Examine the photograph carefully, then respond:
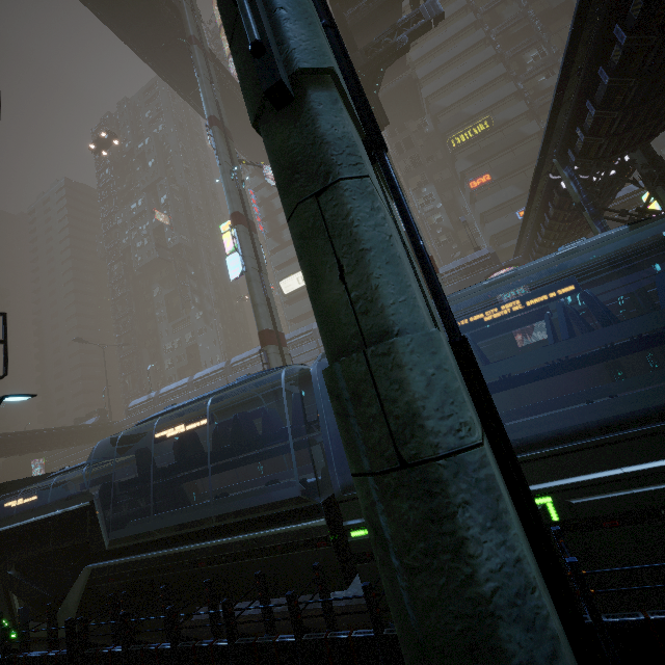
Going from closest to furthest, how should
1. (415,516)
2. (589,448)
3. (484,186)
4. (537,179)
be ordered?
1. (415,516)
2. (589,448)
3. (537,179)
4. (484,186)

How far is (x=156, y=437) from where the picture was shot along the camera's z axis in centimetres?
831

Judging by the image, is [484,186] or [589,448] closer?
[589,448]

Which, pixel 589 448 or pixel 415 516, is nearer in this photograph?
pixel 415 516

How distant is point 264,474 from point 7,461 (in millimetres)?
54158

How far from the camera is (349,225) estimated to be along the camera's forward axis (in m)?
2.09

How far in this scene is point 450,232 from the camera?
40.9 metres

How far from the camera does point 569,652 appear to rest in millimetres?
1790

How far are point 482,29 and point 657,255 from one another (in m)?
38.1

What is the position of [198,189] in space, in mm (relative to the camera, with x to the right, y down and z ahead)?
(-29214, -31260, 72750)

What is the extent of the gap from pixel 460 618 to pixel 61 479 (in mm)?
14982

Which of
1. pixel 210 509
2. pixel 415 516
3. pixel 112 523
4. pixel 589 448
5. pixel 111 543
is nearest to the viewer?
pixel 415 516

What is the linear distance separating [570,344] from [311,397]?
29.6 m

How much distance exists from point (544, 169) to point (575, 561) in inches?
729

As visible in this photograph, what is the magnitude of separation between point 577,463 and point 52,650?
1031 centimetres

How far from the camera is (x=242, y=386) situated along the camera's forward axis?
8258 millimetres

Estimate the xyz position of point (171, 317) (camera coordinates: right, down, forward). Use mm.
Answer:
(-31081, -2917, 64375)

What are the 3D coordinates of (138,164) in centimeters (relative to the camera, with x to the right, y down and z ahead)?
(-4284, -3709, 7350)

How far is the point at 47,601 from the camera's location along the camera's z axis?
888 cm

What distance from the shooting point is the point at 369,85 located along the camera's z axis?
70.7 ft

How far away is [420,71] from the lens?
1722 inches

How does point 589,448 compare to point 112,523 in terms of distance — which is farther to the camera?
point 112,523

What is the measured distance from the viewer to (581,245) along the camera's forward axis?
235 inches
